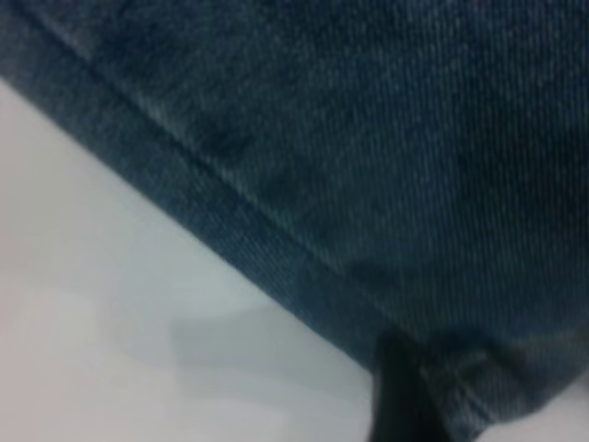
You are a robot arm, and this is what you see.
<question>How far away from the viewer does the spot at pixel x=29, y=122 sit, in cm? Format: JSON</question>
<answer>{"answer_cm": 11.1}</answer>
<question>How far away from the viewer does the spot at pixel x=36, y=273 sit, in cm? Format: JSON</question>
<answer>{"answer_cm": 12.9}</answer>
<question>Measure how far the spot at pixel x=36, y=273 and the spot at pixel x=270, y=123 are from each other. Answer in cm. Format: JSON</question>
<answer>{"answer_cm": 6.7}</answer>
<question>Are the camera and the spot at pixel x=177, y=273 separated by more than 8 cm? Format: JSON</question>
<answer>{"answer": true}</answer>
